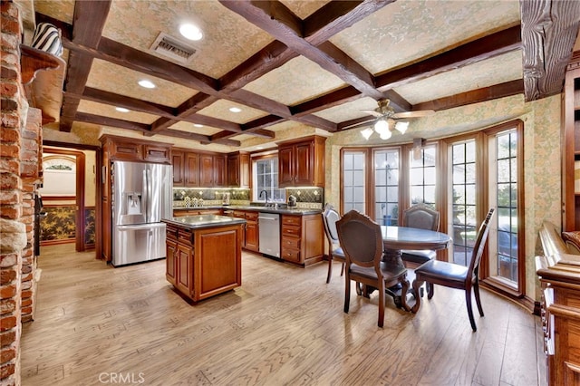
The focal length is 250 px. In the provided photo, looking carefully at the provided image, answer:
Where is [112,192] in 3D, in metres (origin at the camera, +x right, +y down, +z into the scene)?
(-3.09, -0.01, 4.31)

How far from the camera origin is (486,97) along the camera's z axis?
113 inches

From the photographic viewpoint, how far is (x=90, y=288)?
3.25 metres

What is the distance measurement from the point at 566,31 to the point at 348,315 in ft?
8.76

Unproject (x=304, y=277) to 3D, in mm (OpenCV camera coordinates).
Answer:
(210, 1266, 3693)

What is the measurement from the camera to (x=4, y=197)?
3.83ft

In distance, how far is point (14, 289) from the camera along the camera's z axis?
47.3 inches

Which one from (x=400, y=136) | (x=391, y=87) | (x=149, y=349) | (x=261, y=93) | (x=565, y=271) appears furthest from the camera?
(x=400, y=136)

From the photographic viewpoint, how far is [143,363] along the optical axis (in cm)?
184

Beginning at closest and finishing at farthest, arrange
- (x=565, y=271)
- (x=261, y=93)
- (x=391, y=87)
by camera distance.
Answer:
(x=565, y=271), (x=391, y=87), (x=261, y=93)

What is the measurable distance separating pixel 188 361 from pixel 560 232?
334 cm

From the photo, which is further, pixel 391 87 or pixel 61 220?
pixel 61 220

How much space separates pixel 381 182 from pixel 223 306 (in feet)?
10.8

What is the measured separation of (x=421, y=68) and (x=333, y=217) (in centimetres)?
226

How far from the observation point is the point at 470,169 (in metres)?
3.57

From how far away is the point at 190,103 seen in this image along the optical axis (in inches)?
126

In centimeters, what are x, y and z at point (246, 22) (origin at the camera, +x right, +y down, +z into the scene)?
(-31, -122, 177)

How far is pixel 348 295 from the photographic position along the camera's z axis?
2586mm

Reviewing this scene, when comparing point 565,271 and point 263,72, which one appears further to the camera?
point 263,72

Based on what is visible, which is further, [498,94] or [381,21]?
[498,94]

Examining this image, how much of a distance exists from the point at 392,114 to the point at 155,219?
435cm

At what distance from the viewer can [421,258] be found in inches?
121

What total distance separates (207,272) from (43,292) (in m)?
2.21
